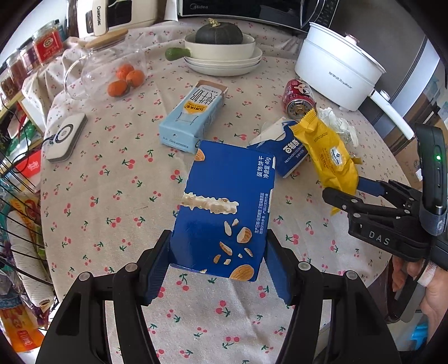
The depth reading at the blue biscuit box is four inches.
